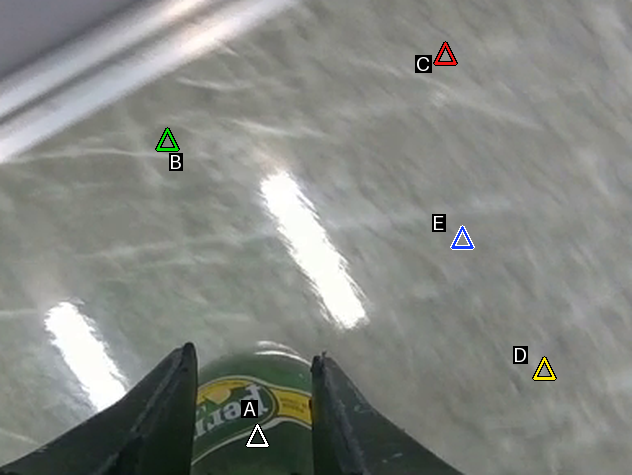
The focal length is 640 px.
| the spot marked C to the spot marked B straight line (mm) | 135 |
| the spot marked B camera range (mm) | 290 |
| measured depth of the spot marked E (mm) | 298 |
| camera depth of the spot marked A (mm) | 144 |
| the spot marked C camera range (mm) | 310 |
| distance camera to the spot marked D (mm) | 294 |
